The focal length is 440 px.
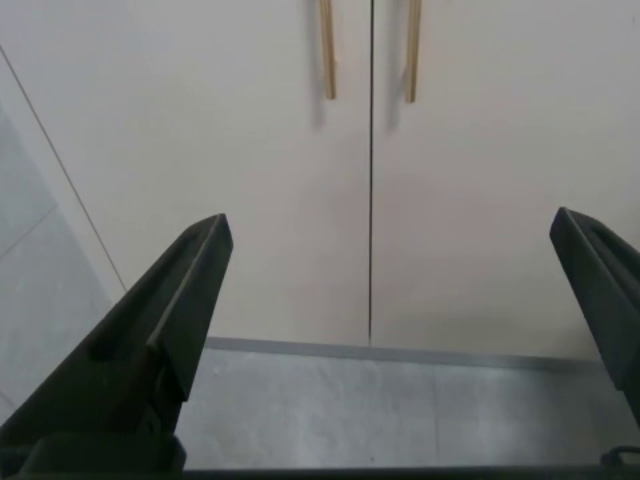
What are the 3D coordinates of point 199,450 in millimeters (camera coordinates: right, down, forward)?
(-199, 350, 730)

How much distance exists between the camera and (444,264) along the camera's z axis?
58.7 centimetres

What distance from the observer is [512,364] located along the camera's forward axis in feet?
2.544

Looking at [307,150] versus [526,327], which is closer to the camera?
[307,150]

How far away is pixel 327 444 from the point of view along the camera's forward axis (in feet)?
2.343

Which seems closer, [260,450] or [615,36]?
[615,36]

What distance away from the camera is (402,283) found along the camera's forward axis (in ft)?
2.039

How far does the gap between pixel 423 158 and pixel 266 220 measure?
22.3 cm

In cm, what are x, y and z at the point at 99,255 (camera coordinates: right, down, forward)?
(-32.9, 2.3, 67.7)

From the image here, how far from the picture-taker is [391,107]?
458 millimetres

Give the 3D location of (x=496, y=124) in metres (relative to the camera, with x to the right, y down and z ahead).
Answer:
(0.190, -0.124, 0.450)

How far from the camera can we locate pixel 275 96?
1.553ft

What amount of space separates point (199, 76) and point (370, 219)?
257mm

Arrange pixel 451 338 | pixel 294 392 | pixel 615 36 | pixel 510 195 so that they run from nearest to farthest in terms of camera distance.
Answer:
1. pixel 615 36
2. pixel 510 195
3. pixel 451 338
4. pixel 294 392

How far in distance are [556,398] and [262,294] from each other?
0.553 metres

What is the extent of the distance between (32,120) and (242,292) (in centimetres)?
34.5

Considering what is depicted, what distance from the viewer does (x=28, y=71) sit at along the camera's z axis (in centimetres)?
50.5

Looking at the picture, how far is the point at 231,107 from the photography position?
19.30 inches

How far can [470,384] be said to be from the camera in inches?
30.17

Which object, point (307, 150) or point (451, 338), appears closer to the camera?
point (307, 150)

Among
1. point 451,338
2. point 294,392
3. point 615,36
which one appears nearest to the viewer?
point 615,36

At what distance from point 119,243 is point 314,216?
0.973 feet

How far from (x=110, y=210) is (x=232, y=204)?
0.176 metres
